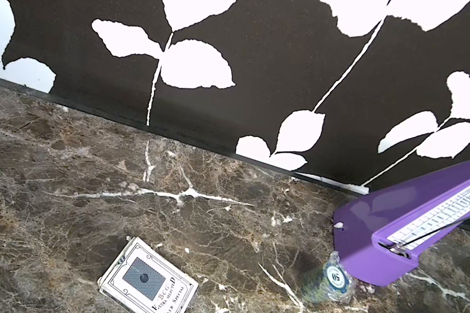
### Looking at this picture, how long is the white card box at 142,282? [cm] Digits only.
9.1

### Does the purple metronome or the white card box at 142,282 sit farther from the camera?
purple metronome

